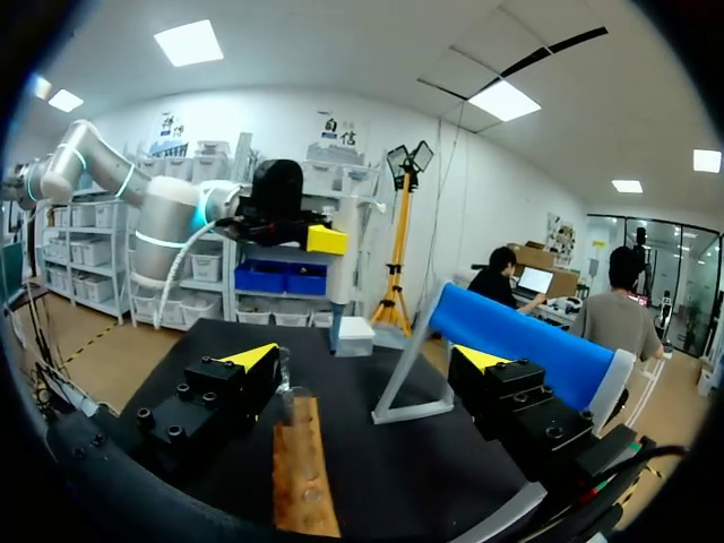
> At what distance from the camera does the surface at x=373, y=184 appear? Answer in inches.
76.7 in
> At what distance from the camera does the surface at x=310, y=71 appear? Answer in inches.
67.8 in
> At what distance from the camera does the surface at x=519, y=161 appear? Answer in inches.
113.9 in
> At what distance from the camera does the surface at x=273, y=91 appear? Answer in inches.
76.6 in
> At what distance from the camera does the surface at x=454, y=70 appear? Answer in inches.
58.1 in
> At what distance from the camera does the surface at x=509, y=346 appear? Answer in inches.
7.7 in
